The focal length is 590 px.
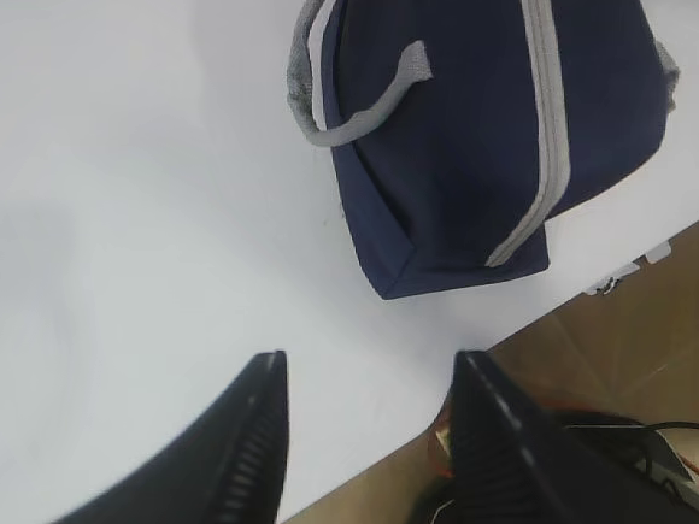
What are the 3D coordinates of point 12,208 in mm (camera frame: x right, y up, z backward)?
(-261, 41, -467)

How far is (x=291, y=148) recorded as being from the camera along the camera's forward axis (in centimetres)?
48.0

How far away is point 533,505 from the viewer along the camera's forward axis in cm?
7.3

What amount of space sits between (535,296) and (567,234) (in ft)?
0.189

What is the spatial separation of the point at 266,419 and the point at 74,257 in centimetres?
41.1

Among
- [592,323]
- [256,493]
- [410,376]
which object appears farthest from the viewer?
[592,323]

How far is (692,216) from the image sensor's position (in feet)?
1.527

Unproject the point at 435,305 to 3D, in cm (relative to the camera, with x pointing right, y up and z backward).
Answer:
(6.5, -3.3, -44.6)

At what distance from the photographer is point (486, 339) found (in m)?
0.440

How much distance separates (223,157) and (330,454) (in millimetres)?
243

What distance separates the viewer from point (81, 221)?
1.525 feet

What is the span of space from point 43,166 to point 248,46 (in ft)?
0.633

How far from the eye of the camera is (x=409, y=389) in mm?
430

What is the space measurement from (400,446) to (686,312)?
0.893 meters

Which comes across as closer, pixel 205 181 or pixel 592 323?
pixel 205 181

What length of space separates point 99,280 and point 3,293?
70 millimetres

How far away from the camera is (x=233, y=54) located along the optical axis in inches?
19.83

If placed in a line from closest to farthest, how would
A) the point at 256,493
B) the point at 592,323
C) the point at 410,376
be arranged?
the point at 256,493, the point at 410,376, the point at 592,323

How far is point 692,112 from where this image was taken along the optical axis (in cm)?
48.8

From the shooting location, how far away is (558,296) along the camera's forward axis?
448 millimetres

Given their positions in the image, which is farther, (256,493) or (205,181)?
(205,181)

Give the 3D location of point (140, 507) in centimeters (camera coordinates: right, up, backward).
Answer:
(-2.3, -2.7, -6.8)
